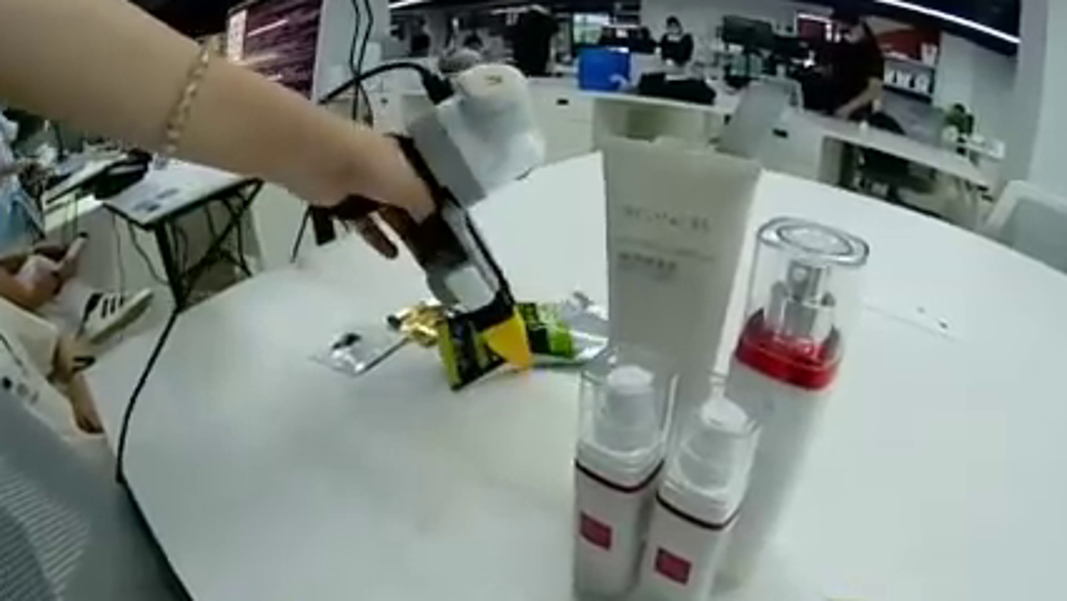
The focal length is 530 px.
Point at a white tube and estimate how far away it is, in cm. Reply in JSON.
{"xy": [677, 199], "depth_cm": 18.1}
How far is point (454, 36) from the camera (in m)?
4.637
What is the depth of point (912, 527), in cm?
25.9
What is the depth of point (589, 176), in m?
0.899
